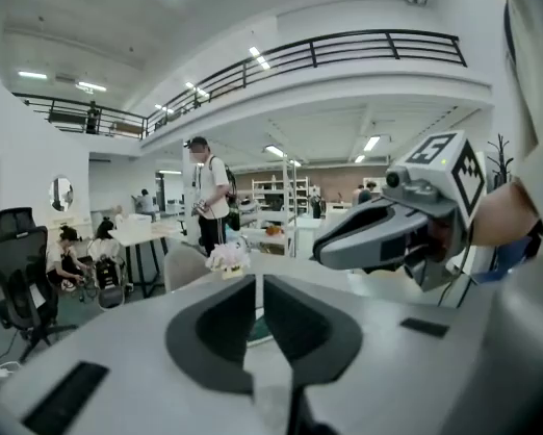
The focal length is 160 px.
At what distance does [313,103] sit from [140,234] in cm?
259.8

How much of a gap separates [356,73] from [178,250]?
8.949 ft

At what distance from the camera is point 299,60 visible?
5.861ft

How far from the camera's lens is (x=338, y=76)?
1.482m

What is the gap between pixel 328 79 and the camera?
1567 mm

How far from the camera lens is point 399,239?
0.109 meters

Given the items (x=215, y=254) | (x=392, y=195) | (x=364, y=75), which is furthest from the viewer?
(x=364, y=75)

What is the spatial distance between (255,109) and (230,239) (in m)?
2.123

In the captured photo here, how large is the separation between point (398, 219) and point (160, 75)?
20.181ft

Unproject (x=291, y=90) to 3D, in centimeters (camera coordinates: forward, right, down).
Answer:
(178.8, 31.5, -178.1)

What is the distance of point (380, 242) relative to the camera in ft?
0.386

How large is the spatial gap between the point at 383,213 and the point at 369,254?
0.076 m

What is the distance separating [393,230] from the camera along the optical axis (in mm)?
115

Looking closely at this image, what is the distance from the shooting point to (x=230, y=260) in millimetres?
673

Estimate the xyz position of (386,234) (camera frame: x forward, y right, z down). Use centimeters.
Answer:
(11.6, 9.5, 1.6)

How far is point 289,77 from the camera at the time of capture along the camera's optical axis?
1682 mm

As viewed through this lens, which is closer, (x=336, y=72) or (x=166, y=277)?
(x=166, y=277)

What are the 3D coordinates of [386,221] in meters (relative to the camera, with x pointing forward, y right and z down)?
(0.130, 0.107, 0.006)

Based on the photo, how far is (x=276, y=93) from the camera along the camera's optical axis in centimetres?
187.7

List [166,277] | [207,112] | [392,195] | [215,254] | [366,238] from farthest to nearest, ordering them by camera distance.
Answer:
[207,112]
[166,277]
[215,254]
[392,195]
[366,238]

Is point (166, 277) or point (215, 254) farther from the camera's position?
point (166, 277)

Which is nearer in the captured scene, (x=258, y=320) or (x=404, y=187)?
(x=404, y=187)

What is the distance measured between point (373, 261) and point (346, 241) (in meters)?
0.028
